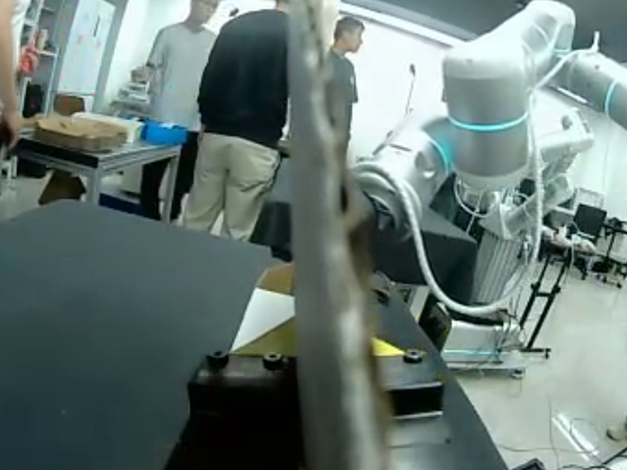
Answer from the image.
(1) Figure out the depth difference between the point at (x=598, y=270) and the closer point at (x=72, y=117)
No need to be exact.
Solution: 8 feet.
